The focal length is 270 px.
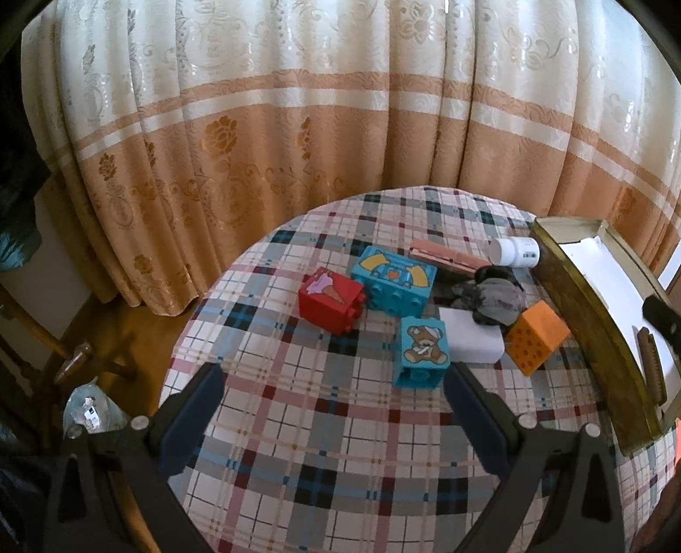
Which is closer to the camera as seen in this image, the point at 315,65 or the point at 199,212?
the point at 315,65

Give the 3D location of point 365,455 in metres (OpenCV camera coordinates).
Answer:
(0.015, 0.106, 0.133)

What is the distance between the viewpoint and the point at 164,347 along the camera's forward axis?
2.624 feet

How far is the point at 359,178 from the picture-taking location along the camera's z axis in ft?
1.51

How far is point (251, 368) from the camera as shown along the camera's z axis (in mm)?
170

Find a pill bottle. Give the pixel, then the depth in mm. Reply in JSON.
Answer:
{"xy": [517, 252], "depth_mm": 242}

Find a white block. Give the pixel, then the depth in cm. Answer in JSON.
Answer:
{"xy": [471, 340], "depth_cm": 17.2}

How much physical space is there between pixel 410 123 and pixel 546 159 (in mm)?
239

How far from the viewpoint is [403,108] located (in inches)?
14.42

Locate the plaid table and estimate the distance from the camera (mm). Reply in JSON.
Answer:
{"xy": [341, 450], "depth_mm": 135}

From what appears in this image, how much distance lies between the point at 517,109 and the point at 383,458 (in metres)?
0.49

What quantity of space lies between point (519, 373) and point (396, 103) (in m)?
0.41

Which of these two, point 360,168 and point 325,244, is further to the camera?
point 360,168

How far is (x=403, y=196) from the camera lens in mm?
349

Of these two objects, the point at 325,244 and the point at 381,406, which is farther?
the point at 325,244

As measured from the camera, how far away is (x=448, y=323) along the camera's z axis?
0.597 ft

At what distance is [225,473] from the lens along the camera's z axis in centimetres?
11.4

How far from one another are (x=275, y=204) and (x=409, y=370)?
52.1 cm

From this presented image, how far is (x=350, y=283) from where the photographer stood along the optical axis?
0.650ft

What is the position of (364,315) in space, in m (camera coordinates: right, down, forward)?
(0.019, 0.031, 0.214)
